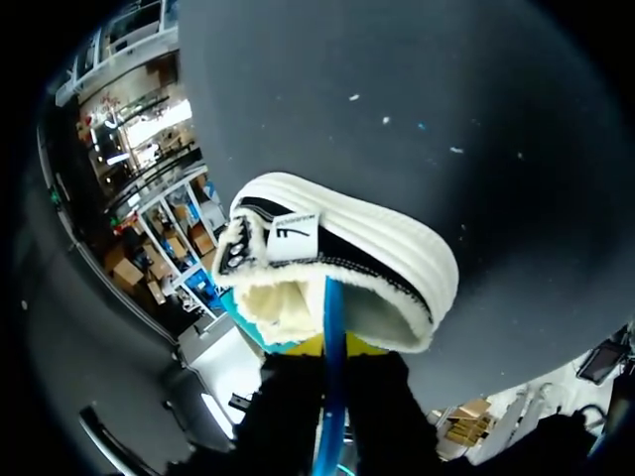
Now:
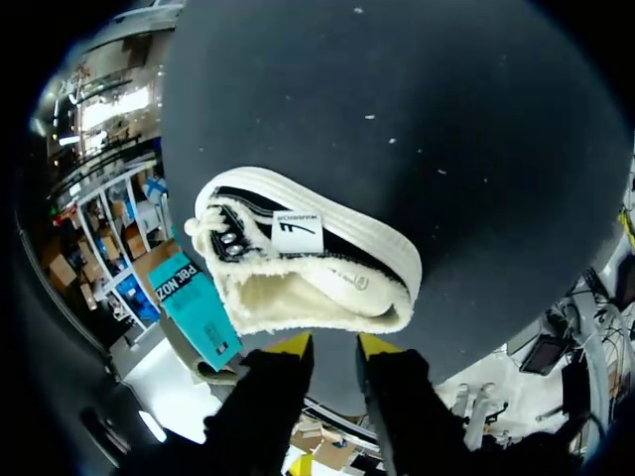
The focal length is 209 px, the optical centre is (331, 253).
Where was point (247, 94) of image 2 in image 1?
[248, 100]
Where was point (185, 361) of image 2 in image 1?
[252, 349]
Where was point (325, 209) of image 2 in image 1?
[332, 206]
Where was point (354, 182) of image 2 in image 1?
[360, 175]
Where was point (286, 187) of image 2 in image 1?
[296, 189]
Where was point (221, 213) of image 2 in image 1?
[241, 224]
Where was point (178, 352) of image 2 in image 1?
[246, 340]
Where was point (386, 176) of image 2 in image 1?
[391, 161]
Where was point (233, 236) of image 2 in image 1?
[241, 247]
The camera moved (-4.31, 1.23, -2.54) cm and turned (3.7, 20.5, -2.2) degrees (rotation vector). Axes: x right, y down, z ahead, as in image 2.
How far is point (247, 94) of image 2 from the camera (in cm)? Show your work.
Same point in image 1: (248, 100)
Lens distortion: too large to triangulate
Depth by eye ≈ 15.2 cm
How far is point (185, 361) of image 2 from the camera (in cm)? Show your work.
Same point in image 1: (252, 349)
Lens distortion: too large to triangulate
Depth by eye ≈ 133.0 cm
